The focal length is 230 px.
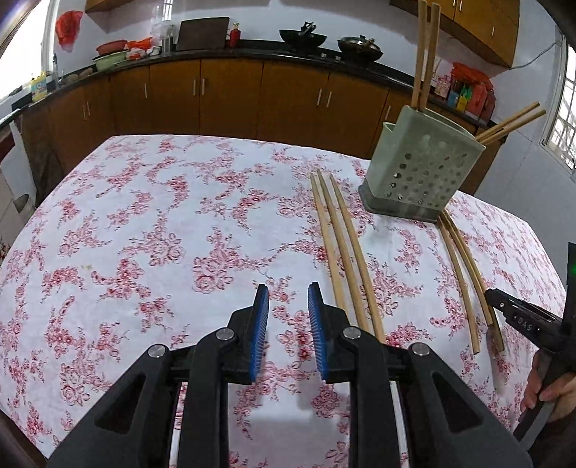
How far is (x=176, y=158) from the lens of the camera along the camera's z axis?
29.1cm

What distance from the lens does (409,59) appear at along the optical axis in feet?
4.067

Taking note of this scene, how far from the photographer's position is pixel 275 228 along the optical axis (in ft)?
0.748

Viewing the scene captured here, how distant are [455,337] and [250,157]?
1.118ft

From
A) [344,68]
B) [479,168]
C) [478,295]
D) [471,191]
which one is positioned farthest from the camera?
[471,191]

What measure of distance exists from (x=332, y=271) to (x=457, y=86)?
7.101 feet

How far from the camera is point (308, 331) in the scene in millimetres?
159

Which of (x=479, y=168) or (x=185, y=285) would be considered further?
(x=479, y=168)

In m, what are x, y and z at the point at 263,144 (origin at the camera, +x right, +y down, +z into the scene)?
(-0.040, -0.144, 0.346)

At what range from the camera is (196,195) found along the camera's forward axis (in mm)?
244

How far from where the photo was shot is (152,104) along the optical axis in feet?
3.660

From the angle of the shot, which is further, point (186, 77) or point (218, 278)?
point (186, 77)

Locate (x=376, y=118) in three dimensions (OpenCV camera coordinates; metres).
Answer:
(0.548, -0.713, 1.194)

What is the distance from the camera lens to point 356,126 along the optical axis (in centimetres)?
125.0

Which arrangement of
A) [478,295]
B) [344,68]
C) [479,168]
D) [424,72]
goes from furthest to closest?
[479,168] > [344,68] > [478,295] > [424,72]

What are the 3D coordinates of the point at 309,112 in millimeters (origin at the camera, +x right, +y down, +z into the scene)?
(125, -720, 1207)

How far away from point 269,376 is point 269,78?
4.418 feet

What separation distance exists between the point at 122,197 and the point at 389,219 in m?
0.338

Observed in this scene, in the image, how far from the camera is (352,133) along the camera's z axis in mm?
1287

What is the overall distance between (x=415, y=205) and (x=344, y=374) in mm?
266

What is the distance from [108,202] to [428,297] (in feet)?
1.237

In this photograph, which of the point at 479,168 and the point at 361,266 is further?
the point at 479,168

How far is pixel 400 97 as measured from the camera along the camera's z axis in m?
1.071
